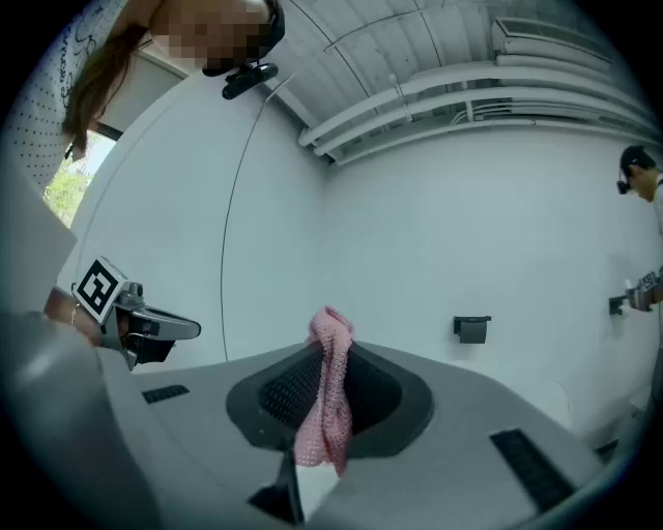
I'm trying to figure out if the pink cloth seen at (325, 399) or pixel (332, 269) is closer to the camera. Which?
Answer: The pink cloth seen at (325, 399)
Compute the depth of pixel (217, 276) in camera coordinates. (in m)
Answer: 0.738 m
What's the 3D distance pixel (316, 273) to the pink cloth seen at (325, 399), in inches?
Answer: 50.8 in
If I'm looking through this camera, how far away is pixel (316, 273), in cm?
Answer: 137.0 cm
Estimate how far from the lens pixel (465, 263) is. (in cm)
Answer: 71.9 cm
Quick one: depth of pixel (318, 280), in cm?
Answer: 134.2 cm
